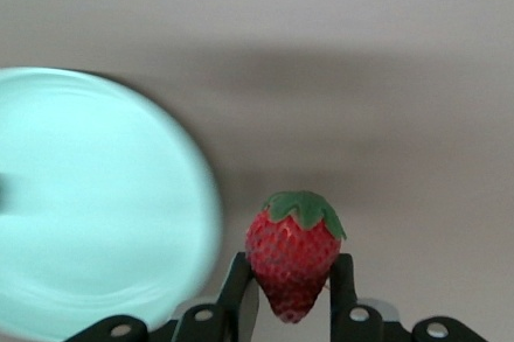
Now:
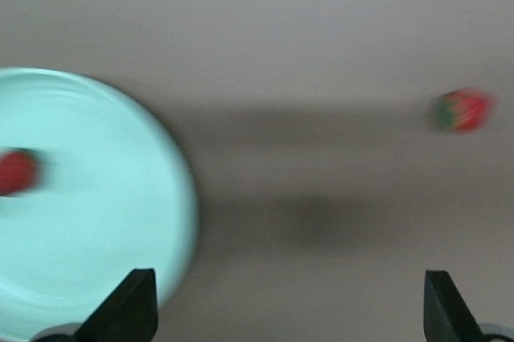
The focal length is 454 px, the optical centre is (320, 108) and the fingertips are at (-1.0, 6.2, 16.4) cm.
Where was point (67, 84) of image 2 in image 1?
[78, 83]
